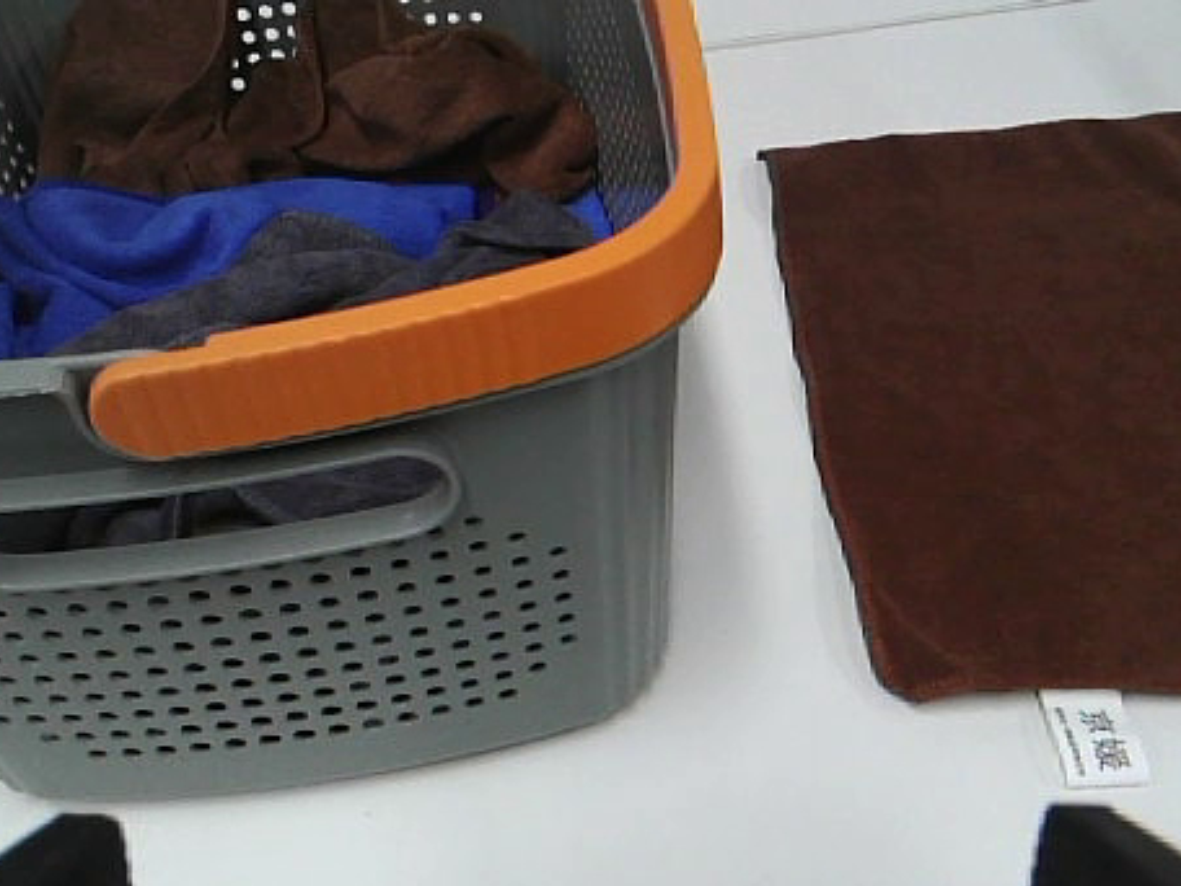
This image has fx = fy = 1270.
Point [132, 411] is 18.2 cm above the tabletop.
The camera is 35.9 cm above the tabletop.
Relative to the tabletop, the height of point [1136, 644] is 0.0 cm.
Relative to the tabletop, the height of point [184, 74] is 8.8 cm.
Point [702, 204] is 18.9 cm above the tabletop.
